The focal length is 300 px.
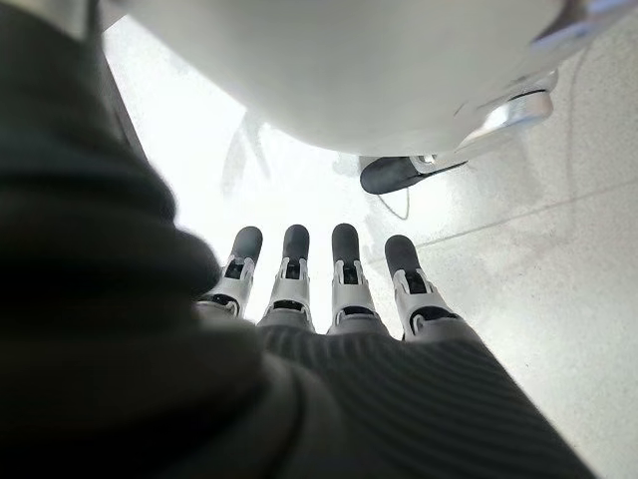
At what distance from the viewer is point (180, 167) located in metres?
0.68

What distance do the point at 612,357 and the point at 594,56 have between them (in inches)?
19.17

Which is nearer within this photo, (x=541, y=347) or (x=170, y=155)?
(x=541, y=347)

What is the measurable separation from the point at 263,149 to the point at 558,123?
1.670 ft

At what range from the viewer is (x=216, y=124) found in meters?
0.64

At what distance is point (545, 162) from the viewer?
483 mm

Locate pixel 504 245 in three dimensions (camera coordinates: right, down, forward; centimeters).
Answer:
(36.8, 0.7, 51.7)

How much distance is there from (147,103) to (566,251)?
879mm

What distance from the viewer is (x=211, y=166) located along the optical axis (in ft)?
2.15

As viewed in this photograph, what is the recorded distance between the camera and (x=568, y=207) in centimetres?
48.2

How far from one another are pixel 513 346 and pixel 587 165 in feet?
1.06

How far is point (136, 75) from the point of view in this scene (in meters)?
0.68

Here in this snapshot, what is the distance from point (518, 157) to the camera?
0.49 m

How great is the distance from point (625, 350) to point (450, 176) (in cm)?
40.7

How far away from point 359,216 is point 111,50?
0.69 meters

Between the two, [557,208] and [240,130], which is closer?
[557,208]

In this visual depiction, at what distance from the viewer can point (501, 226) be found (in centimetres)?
51.4

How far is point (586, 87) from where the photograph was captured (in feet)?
1.47

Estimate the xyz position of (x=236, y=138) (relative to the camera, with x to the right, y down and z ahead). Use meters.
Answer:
(-0.121, -0.222, 0.632)

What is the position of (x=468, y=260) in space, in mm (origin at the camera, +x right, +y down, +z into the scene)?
(315, 34, 535)
